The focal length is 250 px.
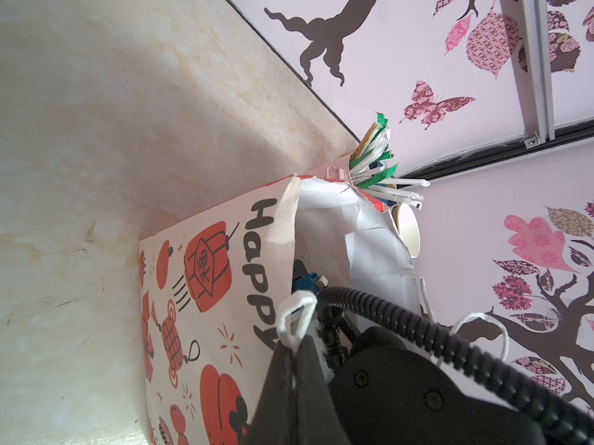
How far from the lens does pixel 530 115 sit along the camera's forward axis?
706 mm

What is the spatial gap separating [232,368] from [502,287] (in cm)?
85.7

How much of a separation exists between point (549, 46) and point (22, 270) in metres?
0.926

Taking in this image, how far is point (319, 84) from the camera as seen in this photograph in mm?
659

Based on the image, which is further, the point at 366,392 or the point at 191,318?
the point at 191,318

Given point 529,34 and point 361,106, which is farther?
point 361,106

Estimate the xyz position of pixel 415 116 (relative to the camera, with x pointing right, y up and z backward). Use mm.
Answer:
(357, 301, -751)

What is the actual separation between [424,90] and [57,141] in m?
0.768

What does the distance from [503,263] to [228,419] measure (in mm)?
873

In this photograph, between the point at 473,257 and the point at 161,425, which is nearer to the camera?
the point at 161,425

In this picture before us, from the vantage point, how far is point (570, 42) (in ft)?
1.695

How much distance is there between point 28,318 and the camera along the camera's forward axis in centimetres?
21.4

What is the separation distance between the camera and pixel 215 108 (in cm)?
39.5

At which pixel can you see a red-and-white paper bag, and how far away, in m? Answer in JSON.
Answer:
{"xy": [209, 289], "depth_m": 0.152}

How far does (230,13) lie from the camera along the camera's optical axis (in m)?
0.454

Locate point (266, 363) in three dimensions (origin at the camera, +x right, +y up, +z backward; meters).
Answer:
(-0.014, -0.059, -0.114)

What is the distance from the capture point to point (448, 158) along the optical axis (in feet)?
2.978

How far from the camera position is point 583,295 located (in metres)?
0.622
